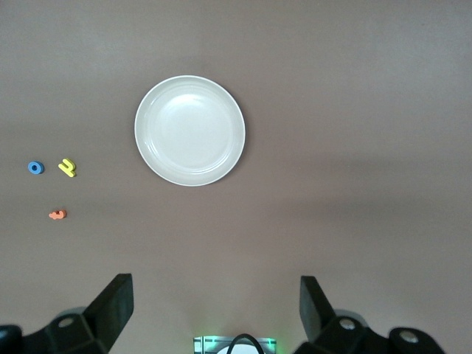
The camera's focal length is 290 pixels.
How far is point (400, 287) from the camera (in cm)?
62.9
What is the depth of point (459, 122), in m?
0.523
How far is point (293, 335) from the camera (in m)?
0.673
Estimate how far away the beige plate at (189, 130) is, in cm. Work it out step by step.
Physical size ≈ 20.1 cm
Edge pixels: (134, 136), (245, 126)
Size in the image = √((245 − 134)² + (136 − 126)²) = 111 px
Distance from the camera = focal length × physical size / size in the image = 290 × 20.1 / 111 = 52.5 cm
